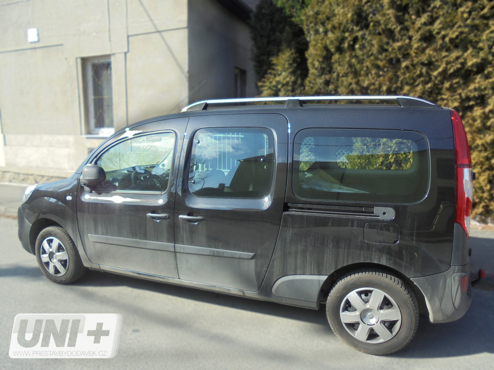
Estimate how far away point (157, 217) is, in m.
3.14
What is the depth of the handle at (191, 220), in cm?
303.7
